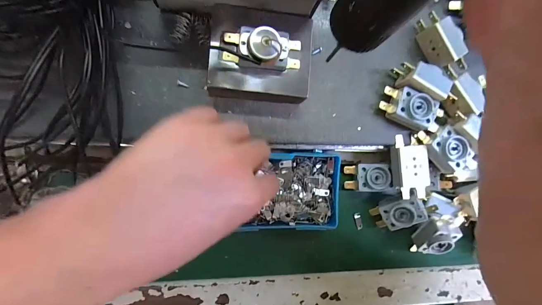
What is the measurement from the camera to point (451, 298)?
0.978 feet

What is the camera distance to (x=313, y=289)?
0.278 m

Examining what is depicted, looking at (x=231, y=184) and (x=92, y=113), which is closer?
(x=231, y=184)

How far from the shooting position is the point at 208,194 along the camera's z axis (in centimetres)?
15.7

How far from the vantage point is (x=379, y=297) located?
0.289 metres

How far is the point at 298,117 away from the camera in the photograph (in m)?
0.251

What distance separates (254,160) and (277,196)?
0.092m

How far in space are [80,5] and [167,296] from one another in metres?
0.243

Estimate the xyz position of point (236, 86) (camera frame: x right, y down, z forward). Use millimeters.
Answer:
(-27, -51, 216)

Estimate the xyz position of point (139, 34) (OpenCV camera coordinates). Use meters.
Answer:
(-0.110, -0.099, 0.233)

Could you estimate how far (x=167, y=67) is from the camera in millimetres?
233

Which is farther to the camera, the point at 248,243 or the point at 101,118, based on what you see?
the point at 248,243

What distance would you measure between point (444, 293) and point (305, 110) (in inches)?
9.87

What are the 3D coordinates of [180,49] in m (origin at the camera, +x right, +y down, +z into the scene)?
(-0.076, -0.086, 0.233)

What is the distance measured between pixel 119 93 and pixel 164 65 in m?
0.042

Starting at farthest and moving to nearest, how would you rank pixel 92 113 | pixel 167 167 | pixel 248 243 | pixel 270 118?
pixel 248 243 → pixel 270 118 → pixel 92 113 → pixel 167 167

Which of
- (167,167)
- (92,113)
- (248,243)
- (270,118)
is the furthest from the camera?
(248,243)

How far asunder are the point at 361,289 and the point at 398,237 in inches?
2.61

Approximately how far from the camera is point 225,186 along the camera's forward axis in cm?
16.4

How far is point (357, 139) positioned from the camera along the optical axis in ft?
0.848

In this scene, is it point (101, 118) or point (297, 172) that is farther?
point (297, 172)

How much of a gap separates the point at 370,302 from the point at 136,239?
25.2cm

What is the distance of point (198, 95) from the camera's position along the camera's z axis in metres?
0.239
